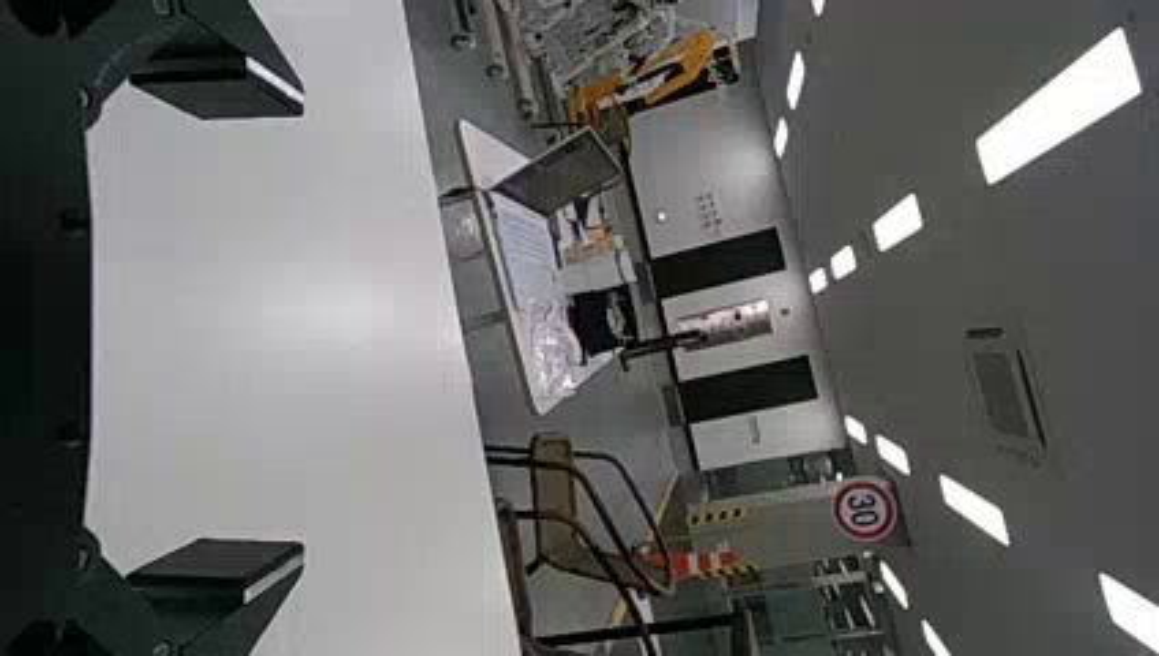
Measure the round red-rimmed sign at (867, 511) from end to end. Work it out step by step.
Real span ≈ 42.5 cm
Edge pixels: (835, 511), (895, 511)
Span in the image = 895 - 835 = 60 px
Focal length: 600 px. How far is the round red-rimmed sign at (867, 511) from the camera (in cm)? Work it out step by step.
Distance = focal length × real span / span in the image = 600 × 42.5 / 60 = 425.0 cm
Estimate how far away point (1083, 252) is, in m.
2.649
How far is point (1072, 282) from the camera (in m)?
2.773
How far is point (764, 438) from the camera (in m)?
9.750
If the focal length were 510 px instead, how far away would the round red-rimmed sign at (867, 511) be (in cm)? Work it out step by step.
Distance = focal length × real span / span in the image = 510 × 42.5 / 60 = 361.2 cm
